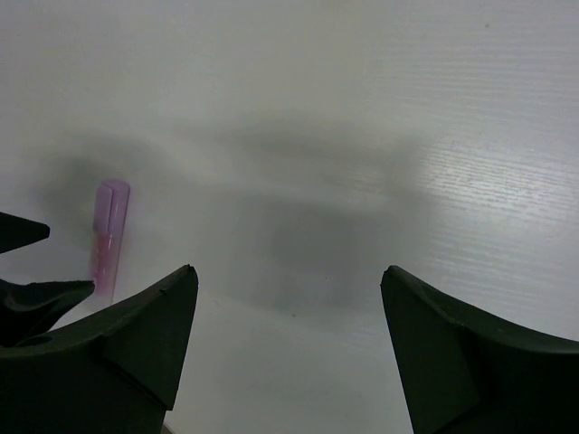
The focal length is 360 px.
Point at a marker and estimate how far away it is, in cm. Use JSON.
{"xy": [107, 231], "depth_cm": 28.9}
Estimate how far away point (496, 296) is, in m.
0.227
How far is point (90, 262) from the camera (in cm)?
31.0
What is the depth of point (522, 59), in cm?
20.7
